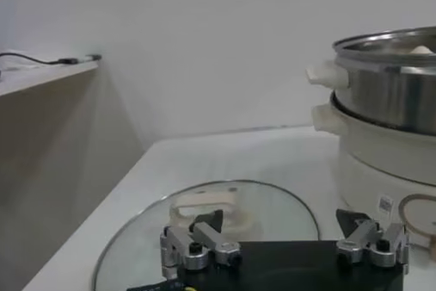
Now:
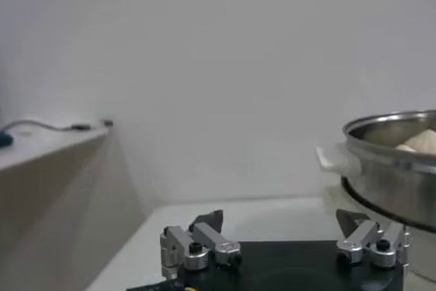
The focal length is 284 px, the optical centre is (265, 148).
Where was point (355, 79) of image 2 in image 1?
[351, 0]
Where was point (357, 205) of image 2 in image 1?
[345, 117]
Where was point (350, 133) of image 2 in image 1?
[340, 48]
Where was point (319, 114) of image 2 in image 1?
[313, 40]
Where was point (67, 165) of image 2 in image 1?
[60, 103]
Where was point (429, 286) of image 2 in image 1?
[408, 186]
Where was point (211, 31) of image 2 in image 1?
out of view
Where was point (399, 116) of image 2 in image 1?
[390, 35]
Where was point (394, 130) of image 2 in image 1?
[387, 48]
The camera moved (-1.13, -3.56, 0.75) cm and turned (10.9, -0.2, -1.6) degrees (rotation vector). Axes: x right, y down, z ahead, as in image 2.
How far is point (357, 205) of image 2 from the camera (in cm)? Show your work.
Match in image 1: (345, 117)
Lens distortion: small
Corrected for the turn = (345, 117) rotated by (-10.9, 0.2, 1.6) degrees = (346, 173)
Disparity in y = 173 - 205 = -32 px
Pixels from centre = 173 - 148 = 25 px
Depth = (focal length * move down - pixels from centre * move ahead) / disparity = (284 * (-3.56) - 25 * 0.75) / (-32) = (-1011.04 - 18.75) / (-32) = -1029.79 / (-32) = 32.2 cm
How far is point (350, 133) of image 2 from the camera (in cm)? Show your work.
Match in image 1: (340, 48)
Lens distortion: small
Corrected for the turn = (340, 48) rotated by (-10.9, 0.2, 1.6) degrees = (340, 108)
Disparity in y = 108 - 133 = -25 px
Pixels from centre = 108 - 148 = -40 px
Depth = (focal length * move down - pixels from centre * move ahead) / disparity = (284 * (-3.56) - (-40) * 0.75) / (-25) = (-1011.04 - (-30)) / (-25) = -981.04 / (-25) = 39.2 cm
